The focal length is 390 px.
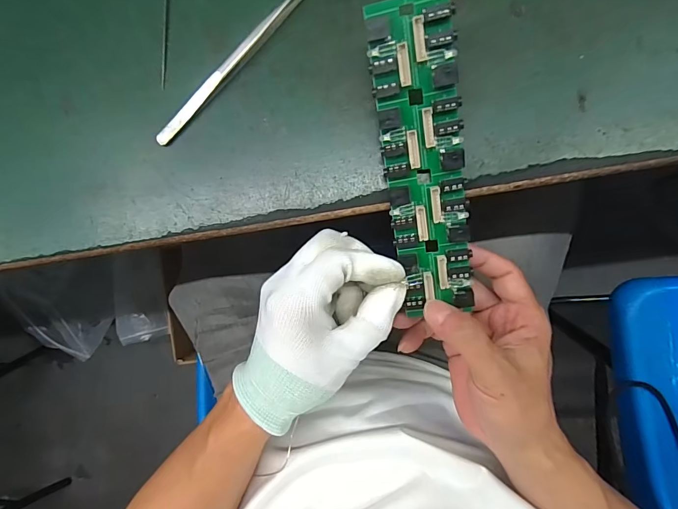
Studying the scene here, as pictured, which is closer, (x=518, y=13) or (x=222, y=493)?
(x=518, y=13)

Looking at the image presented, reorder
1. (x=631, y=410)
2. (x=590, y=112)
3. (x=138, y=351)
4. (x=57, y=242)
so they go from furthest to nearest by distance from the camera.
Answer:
1. (x=138, y=351)
2. (x=631, y=410)
3. (x=57, y=242)
4. (x=590, y=112)

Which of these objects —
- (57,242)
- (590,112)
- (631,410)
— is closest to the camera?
(590,112)

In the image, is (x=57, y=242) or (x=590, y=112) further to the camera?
(x=57, y=242)

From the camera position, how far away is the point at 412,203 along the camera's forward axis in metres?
0.236

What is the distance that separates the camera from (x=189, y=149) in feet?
0.812

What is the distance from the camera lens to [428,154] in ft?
0.742

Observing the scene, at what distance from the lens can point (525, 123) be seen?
231 mm

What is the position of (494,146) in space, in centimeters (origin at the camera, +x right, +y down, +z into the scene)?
(8.9, -6.2, 23.3)

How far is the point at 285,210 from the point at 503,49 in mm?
156

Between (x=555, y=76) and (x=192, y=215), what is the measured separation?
229 mm

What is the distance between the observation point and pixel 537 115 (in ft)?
0.756

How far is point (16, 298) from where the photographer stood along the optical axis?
75.6 cm

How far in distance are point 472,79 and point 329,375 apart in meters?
0.193

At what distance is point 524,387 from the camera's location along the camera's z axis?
231mm

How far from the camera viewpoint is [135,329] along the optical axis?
0.784m

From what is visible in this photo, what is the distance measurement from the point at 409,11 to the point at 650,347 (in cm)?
50.2

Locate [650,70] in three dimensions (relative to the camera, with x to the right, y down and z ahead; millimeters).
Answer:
(167, -99, 224)

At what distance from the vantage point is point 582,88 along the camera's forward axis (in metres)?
0.227

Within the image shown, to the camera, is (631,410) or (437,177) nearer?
(437,177)

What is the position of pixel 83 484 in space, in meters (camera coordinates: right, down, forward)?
(-0.729, 0.654, 1.056)

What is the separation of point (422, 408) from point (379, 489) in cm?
7.1

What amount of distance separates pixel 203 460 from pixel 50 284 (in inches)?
28.05
